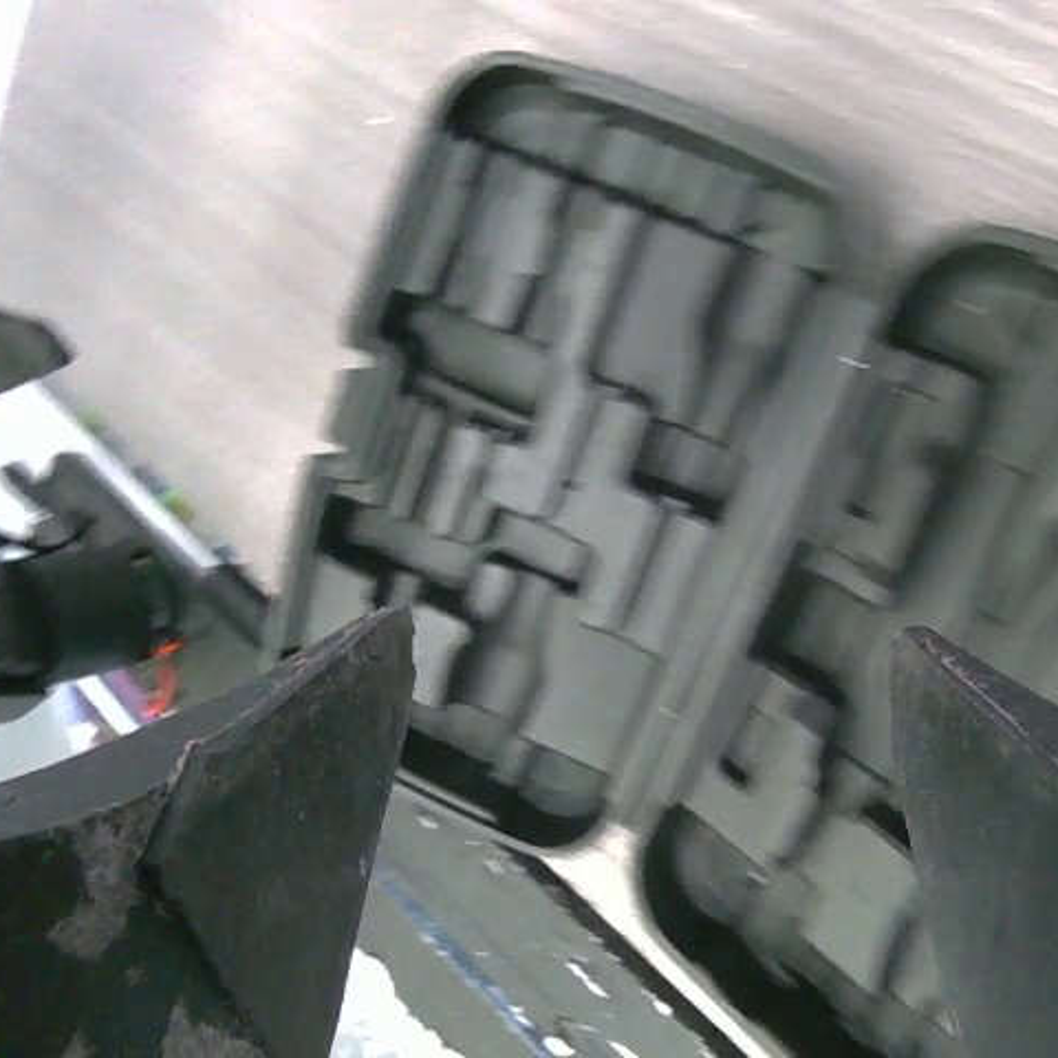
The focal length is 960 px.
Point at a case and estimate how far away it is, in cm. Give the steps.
Position in the image: (688, 468)
Opposite edges: (666, 940), (939, 247)
Apparent size = √((939 − 666)² + (940 − 247)²) = 745 px
Actual size ≈ 24.7 cm
Distance from the camera = focal length × actual size / apparent size = 960 × 24.7 / 745 = 31.8 cm
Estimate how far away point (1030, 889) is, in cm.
9.0
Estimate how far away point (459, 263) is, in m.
0.333
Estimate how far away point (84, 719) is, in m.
0.512
